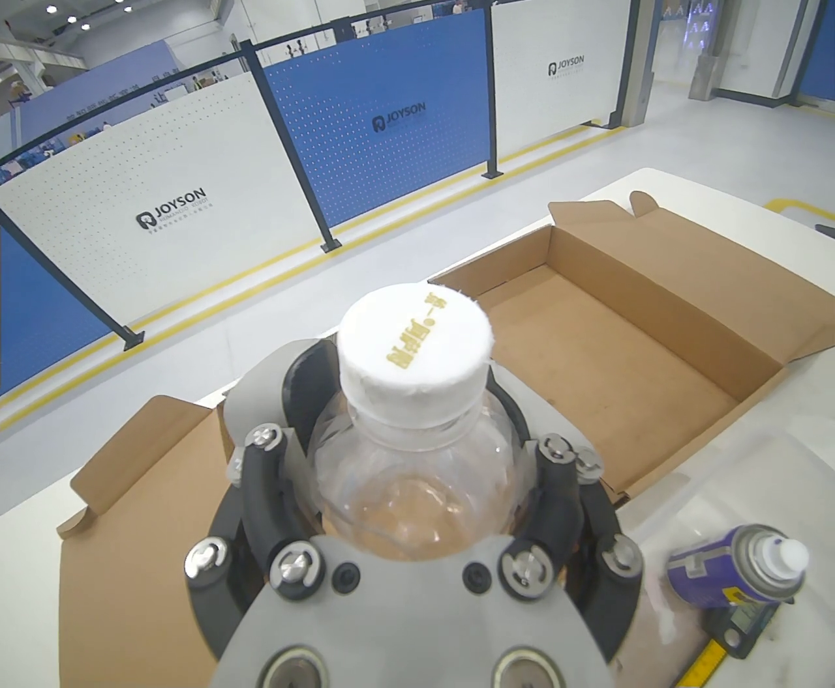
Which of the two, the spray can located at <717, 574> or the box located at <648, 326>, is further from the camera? box
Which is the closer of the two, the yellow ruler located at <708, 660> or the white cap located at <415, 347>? white cap
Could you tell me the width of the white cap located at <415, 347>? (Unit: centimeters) 3.8
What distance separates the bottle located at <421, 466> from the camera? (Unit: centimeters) 9.1
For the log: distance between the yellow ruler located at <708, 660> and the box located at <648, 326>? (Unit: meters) 0.328
